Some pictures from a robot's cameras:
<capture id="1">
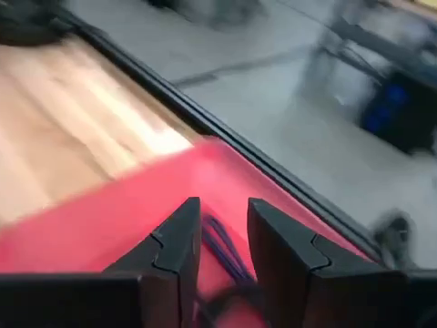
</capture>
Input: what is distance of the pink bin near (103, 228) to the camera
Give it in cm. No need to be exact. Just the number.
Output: 22
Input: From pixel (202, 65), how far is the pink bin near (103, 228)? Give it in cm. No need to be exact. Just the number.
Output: 239
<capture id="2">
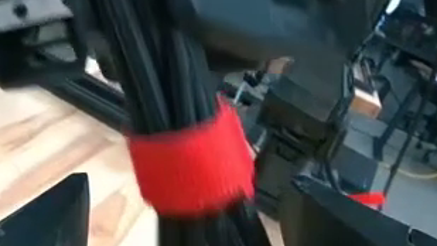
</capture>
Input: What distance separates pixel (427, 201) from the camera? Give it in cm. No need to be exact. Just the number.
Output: 311
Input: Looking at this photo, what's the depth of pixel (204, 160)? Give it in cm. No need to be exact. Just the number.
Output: 7
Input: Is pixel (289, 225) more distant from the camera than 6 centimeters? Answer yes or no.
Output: Yes.
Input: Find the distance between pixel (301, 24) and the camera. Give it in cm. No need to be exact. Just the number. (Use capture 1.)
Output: 399
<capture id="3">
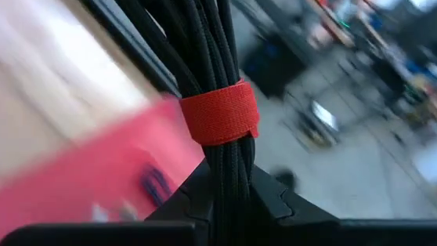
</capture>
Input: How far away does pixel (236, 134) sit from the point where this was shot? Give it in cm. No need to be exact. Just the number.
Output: 7
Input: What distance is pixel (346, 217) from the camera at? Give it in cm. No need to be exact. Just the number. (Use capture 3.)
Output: 229
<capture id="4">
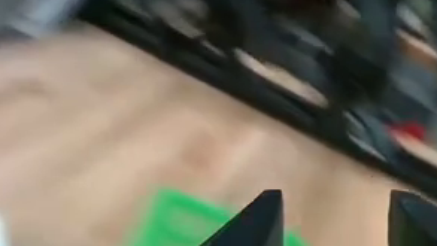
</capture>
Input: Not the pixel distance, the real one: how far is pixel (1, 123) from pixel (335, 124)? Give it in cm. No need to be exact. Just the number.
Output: 38
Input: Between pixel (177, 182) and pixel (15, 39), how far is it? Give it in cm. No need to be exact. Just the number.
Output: 28
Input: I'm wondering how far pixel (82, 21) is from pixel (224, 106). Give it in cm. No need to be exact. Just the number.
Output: 23
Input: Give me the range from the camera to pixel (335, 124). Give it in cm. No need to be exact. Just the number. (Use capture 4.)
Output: 63
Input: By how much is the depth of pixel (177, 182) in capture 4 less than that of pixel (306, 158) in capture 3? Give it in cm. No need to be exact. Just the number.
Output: 196
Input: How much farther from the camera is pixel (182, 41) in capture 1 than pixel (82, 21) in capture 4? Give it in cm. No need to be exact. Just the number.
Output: 200
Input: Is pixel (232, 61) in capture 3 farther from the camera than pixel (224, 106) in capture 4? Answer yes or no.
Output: No.
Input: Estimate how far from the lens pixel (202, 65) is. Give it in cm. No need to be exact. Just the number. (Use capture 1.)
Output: 245
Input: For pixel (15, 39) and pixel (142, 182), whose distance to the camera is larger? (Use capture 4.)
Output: pixel (15, 39)
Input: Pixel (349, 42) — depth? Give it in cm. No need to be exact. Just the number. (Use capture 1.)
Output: 269
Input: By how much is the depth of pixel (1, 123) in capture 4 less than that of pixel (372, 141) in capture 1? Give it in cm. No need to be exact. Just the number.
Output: 182
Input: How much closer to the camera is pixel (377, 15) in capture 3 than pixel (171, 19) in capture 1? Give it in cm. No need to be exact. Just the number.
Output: 52
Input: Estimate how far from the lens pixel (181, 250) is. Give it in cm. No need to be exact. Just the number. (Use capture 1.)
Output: 7
